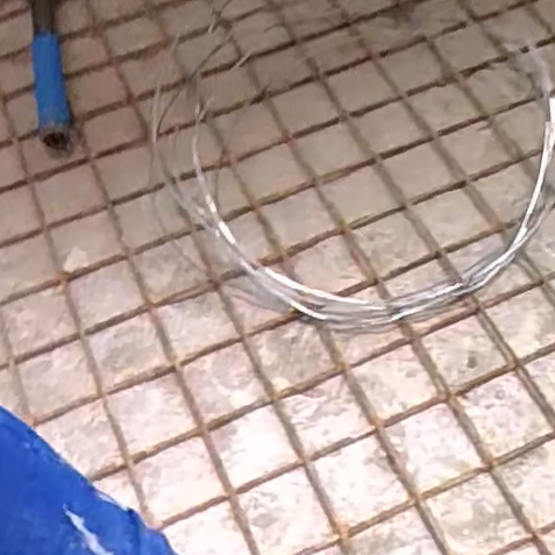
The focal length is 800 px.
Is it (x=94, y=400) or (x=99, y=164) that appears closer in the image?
(x=94, y=400)

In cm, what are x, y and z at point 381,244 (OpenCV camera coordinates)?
(8.2, -2.6, 63.4)

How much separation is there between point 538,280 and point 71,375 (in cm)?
35.7

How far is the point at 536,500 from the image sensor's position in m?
0.518

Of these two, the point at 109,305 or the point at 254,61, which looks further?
the point at 254,61

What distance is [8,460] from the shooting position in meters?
0.336

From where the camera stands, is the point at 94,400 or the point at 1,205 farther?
the point at 1,205

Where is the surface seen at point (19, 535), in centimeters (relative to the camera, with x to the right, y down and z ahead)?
(-10.5, 10.6, 32.8)

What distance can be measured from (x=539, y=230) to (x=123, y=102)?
0.380 m

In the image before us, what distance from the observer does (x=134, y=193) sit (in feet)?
2.235

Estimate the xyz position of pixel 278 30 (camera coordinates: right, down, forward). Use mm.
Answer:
(1, -236, 778)

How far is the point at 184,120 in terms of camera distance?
73.5cm

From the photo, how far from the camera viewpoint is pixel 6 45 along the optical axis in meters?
0.793

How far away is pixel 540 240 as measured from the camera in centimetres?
61.8

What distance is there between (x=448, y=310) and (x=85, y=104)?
1.301ft

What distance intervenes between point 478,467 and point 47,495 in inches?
12.01

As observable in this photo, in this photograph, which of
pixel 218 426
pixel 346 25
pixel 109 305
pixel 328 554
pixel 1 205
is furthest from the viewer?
pixel 346 25

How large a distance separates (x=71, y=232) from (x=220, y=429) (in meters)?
0.219

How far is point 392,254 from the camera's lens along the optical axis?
631mm

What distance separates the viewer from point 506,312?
59.2 cm

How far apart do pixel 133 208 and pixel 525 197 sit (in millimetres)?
322

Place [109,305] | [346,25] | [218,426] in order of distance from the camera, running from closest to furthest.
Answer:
[218,426]
[109,305]
[346,25]

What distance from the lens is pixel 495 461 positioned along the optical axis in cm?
53.5
